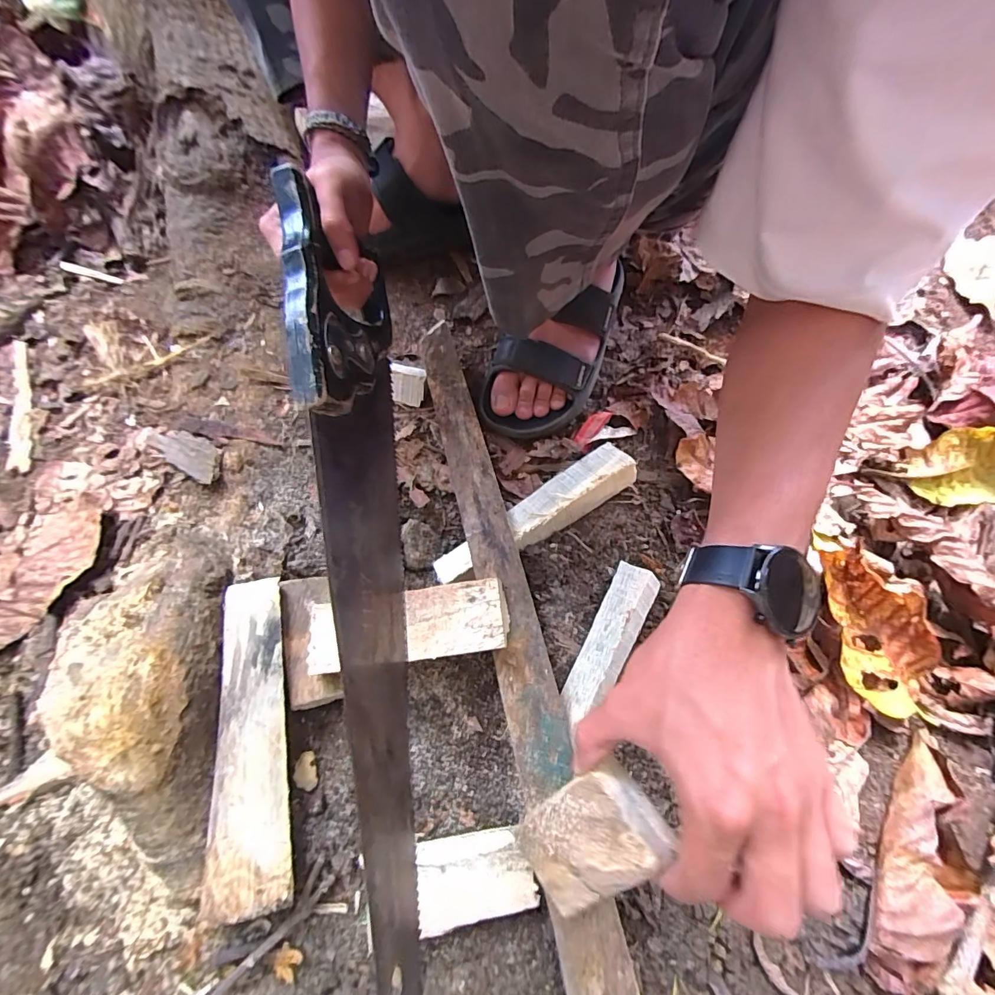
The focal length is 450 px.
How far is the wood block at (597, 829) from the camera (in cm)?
26.8
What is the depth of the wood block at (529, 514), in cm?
43.1
